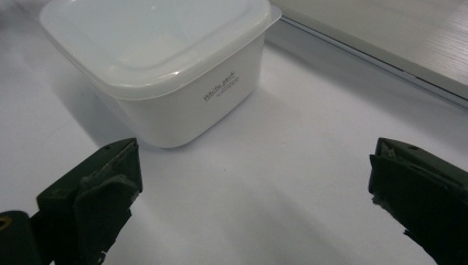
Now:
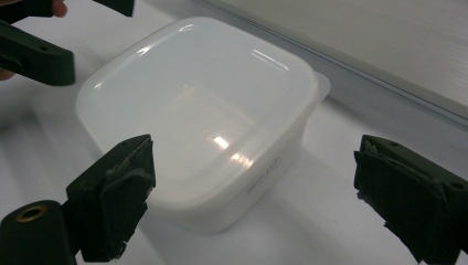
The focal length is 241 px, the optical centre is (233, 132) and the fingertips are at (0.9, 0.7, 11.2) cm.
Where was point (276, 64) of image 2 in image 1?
out of view
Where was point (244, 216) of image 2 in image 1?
[203, 137]
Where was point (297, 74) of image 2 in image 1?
[253, 2]
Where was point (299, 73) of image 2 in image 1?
[255, 2]
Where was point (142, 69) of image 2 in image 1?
out of view
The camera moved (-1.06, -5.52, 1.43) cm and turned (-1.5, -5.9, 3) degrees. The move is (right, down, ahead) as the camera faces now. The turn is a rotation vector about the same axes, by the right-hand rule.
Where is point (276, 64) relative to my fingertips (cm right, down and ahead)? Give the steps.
Match in image 1: out of view, so can't triangulate
Estimated depth: about 13.7 cm
Right of the camera = (x - centre x) * depth / focal length = (276 - 233) * 13.7 / 241 = 2.4 cm
Down from the camera = (y - centre y) * depth / focal length = (64 - 132) * 13.7 / 241 = -3.9 cm
Offset = (right, down, depth) - fingertips = (2.4, -3.9, 13.7) - (0.9, 0.7, 11.2) = (1.5, -4.6, 2.5) cm
Between the fingers? no
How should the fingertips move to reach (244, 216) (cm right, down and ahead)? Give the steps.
Match in image 1: (203, 137)
Lens distortion: small
Without the rotation = (203, 137) rotated by (1.5, 5.9, -3) degrees = (228, 132)
Parallax in y = 132 - 216 = -84 px
Pixels from centre = 132 - 132 = 0 px
Depth = (focal length * move down - pixels from centre * move ahead) / parallax = (241 * (-5.52) - 0 * 1.43) / (-84) = (-1330.32 - 0) / (-84) = -1330.32 / (-84) = 15.8 cm
Right of the camera = (x - centre x) * depth / focal length = (244 - 233) * 15.8 / 241 = 0.7 cm
Down from the camera = (y - centre y) * depth / focal length = (216 - 132) * 15.8 / 241 = 5.5 cm
Offset = (right, down, depth) - fingertips = (0.7, 5.5, 15.8) - (0.9, 0.7, 11.2) = (-0.2, 4.8, 4.6) cm
Between the fingers? no
